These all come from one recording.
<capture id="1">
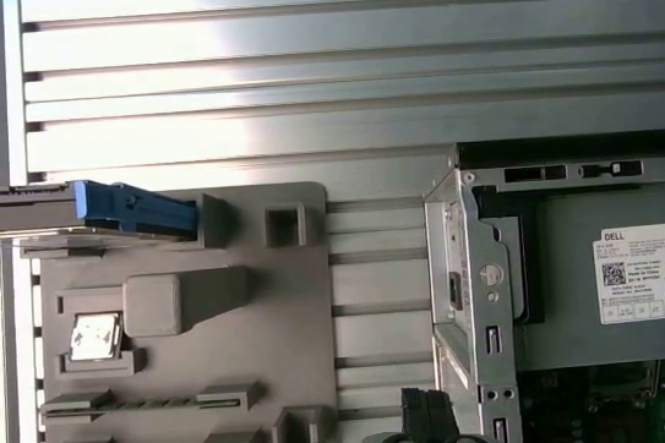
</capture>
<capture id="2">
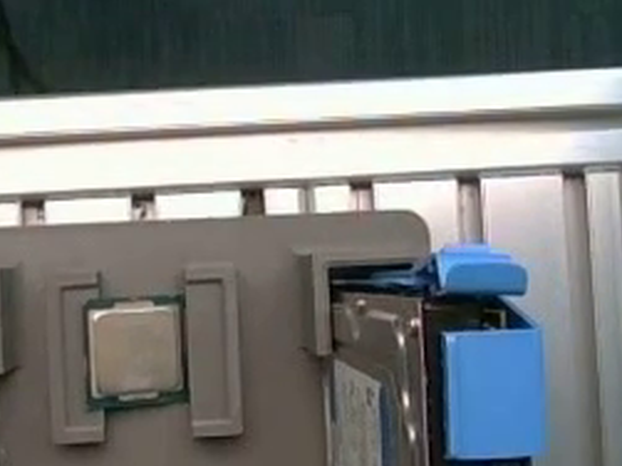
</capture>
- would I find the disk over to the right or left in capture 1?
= left
